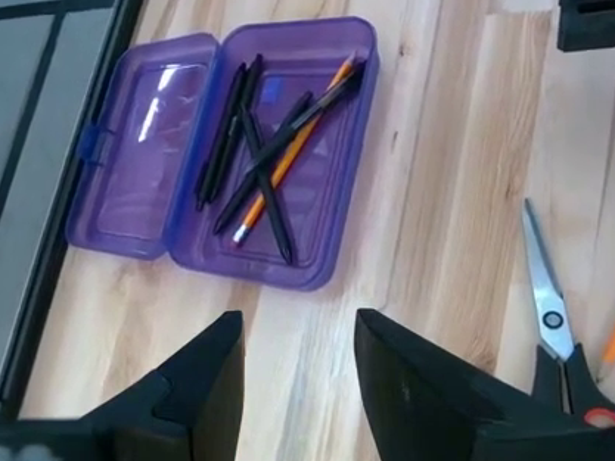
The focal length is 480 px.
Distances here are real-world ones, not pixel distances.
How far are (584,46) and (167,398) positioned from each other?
29.6cm

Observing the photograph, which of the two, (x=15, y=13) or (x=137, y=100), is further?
(x=15, y=13)

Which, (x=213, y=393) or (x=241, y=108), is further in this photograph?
(x=241, y=108)

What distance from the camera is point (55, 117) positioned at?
1798 mm

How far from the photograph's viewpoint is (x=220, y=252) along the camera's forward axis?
0.399 meters

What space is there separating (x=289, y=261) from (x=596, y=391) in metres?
0.212

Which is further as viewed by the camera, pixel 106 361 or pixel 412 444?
pixel 106 361

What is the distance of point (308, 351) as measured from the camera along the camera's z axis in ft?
1.163

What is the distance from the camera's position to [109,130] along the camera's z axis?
1.579 ft

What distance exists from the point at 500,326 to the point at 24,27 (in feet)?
7.902

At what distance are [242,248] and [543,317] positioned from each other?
22.1cm

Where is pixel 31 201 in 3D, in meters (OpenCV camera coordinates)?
(-1.050, -0.114, 1.721)

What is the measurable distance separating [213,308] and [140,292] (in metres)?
0.078

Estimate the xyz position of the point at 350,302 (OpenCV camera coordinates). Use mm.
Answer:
(30, 53, 355)

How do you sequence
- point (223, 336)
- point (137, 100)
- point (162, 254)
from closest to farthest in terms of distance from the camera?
point (223, 336)
point (162, 254)
point (137, 100)

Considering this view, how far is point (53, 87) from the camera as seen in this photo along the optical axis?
72.77 inches

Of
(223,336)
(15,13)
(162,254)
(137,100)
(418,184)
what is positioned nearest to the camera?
(223,336)

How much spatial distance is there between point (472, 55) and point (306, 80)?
0.132 metres

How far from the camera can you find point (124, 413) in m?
0.059

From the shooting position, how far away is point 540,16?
36.8cm

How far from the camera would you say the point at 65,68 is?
186.1 centimetres

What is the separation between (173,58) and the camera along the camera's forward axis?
46.9 centimetres

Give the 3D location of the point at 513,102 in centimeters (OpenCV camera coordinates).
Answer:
(14.5, -9.1, 35.7)
